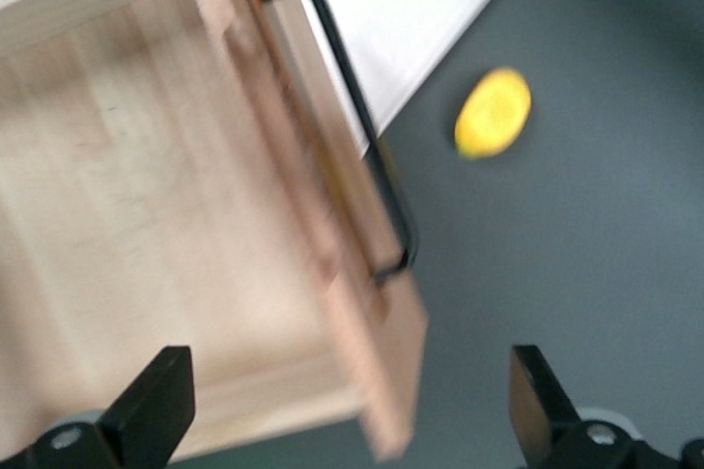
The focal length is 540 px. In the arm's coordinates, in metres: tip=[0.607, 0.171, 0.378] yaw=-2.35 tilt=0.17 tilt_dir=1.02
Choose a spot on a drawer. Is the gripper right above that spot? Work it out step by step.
Drawer: pixel (123, 198)
Going straight down, the gripper lands at: (439, 157)
Offset right in the image ≈ -0.204 m
Offset up in the image ≈ -0.001 m
Image right, in the arm's axes = (cos(yaw), sin(yaw)) = (cos(-2.35), sin(-2.35)) = (-0.703, -0.711)
Image up, in the arm's axes = (-sin(yaw), cos(yaw)) = (0.711, -0.703)
Move = offset right × image right + offset up × image up = -0.204 × (-0.703, -0.711) + (-0.001) × (0.711, -0.703) = (0.143, 0.146) m
Target = tip + move = (0.607, 0.171) + (0.143, 0.146) = (0.750, 0.317) m
Distance to move = √(0.143² + 0.146²) = 0.204 m
Lined up (within 0.02 m)? 0.204 ≥ 0.02, so no
